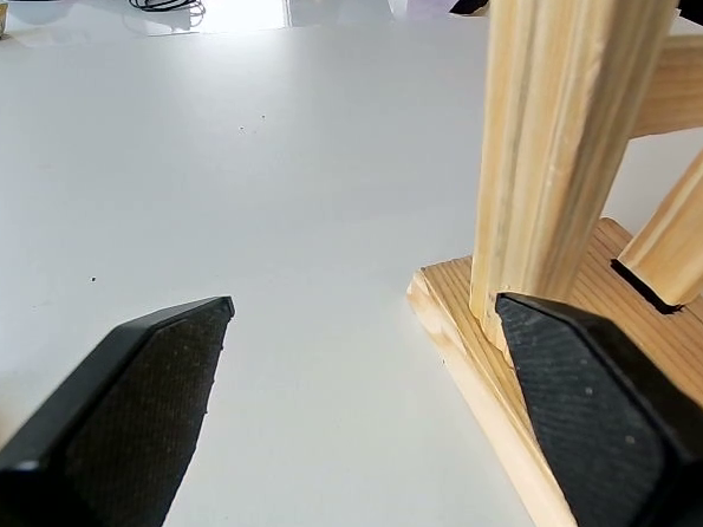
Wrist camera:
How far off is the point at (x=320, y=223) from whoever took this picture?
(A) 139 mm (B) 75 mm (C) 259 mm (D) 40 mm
(C)
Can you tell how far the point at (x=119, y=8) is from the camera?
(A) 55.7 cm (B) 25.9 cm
(A)
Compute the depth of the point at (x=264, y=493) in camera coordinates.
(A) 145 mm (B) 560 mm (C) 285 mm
(A)
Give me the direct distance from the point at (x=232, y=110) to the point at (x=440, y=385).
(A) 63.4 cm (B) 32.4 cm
(B)
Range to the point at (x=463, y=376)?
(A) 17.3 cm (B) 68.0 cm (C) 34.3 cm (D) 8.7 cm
(A)
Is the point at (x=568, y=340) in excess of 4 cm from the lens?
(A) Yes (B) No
(A)
